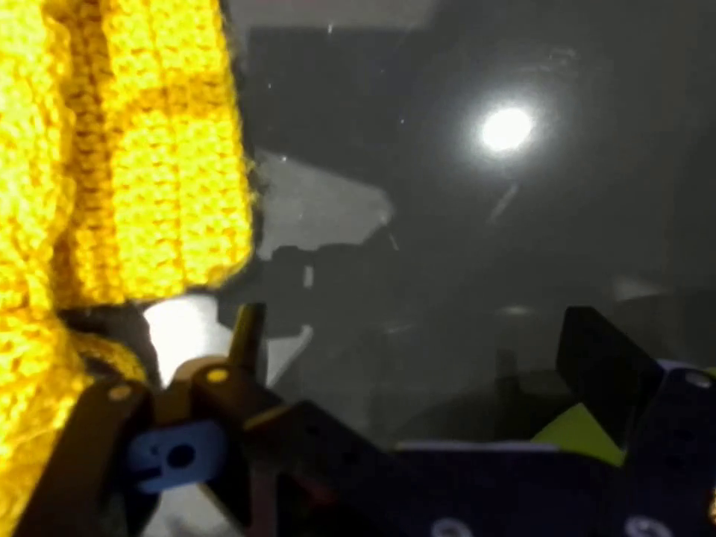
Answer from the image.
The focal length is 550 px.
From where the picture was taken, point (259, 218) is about 22.3 cm away.
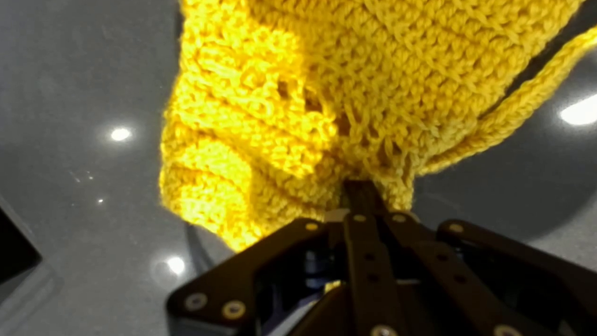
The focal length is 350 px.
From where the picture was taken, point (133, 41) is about 20.6 cm away.
